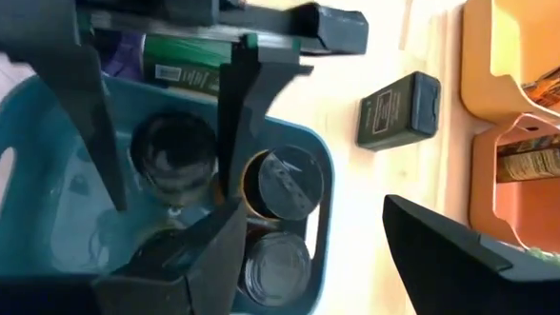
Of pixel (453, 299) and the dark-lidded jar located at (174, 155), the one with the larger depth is the dark-lidded jar located at (174, 155).
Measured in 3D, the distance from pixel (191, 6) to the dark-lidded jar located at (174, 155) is 3.0 in.
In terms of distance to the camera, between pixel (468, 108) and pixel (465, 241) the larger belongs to pixel (468, 108).
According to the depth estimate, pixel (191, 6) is 4.5 in from the camera.
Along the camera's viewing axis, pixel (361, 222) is 12.8 in out.
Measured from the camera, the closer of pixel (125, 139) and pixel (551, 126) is pixel (125, 139).
